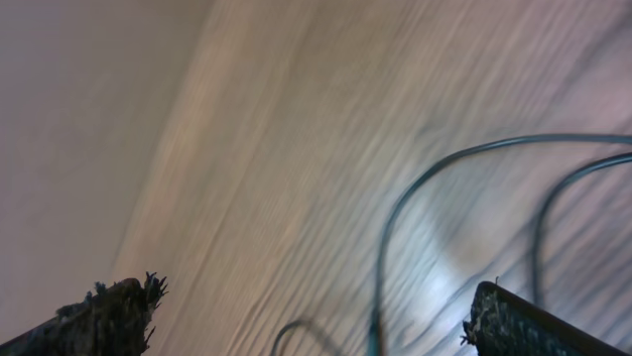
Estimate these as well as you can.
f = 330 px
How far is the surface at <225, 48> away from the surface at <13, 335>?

0.472 m

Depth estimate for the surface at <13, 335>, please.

0.434 m

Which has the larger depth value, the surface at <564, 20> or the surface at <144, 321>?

the surface at <564, 20>

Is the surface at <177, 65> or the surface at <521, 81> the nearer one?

the surface at <521, 81>

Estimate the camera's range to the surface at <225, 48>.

0.363 m

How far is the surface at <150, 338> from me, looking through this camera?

0.405 m

